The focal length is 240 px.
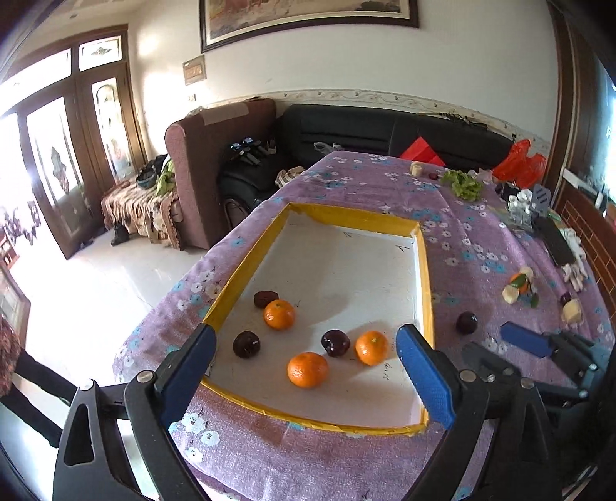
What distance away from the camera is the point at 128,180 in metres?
1.961

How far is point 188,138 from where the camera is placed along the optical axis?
1034 millimetres

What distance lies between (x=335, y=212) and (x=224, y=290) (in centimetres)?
23.0

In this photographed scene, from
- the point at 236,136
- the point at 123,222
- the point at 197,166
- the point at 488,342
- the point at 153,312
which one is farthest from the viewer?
the point at 123,222

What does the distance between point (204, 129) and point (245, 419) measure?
4.533 feet

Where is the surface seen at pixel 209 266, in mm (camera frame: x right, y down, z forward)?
(-148, 11, 339)

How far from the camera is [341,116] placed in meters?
1.406

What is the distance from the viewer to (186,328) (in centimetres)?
25.7

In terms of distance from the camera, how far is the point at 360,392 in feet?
0.666

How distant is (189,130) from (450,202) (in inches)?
48.66

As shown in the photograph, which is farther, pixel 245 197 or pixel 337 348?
pixel 245 197

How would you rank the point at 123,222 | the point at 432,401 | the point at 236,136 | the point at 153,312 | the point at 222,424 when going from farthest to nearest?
the point at 123,222
the point at 236,136
the point at 153,312
the point at 222,424
the point at 432,401

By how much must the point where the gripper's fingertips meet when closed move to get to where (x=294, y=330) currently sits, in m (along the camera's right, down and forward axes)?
(-0.014, 0.046, 0.131)

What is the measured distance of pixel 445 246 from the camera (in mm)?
371

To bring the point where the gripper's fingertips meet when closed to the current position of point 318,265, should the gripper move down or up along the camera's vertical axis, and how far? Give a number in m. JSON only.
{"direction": "up", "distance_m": 0.026}

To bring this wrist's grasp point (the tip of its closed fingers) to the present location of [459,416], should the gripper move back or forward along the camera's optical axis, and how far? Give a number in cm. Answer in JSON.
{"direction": "back", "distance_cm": 8.2}

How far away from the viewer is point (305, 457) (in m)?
0.152

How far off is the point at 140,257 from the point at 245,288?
1.803m

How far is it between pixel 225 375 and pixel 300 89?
6.516 feet

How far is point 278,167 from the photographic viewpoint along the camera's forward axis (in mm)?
1453

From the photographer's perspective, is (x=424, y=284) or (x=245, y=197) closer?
(x=424, y=284)

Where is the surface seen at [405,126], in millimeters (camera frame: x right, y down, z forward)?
(640, -861, 1272)

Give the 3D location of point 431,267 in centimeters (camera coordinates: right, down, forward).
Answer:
(19.6, 1.2, 33.6)

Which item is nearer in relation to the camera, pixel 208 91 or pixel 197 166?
pixel 197 166

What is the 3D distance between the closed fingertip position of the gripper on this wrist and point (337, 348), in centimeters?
11.2

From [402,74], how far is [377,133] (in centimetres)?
55.5

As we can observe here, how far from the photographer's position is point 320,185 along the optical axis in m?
0.552
